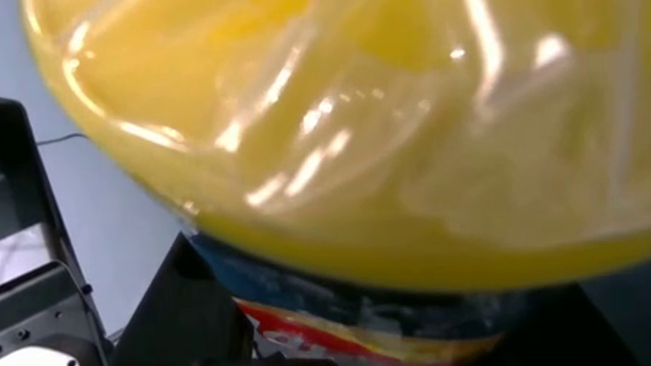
Input: how far is point (60, 249) from point (18, 114) in real life
Answer in centimetres.
Output: Approximately 18.7 centimeters.
Input: Depth-wise, point (69, 289) or point (18, 114): which comes first?
Output: point (69, 289)
Input: Checking: how far is point (0, 225) from my camera right now in centimetres?
Output: About 46.1 centimeters from the camera.
Input: how far away is point (19, 82) from point (19, 58)
Answer in centimetres.
Output: Just about 12.3 centimeters.
Input: Where along the depth axis is point (35, 318), counting from the camera in centimetres?
Output: Roughly 43.8 centimeters from the viewpoint.
Input: Depth of point (19, 58) from the viewer in centimetres?
Output: About 170.3 centimeters from the camera.
